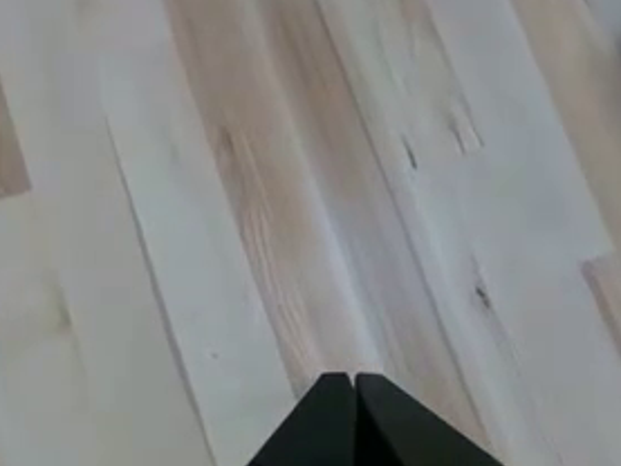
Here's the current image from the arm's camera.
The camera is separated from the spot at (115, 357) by thirty-three centimetres.
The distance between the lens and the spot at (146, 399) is thirty-three centimetres.
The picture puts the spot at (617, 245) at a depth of thirty-seven centimetres.
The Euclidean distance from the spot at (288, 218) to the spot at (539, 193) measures thirteen centimetres.
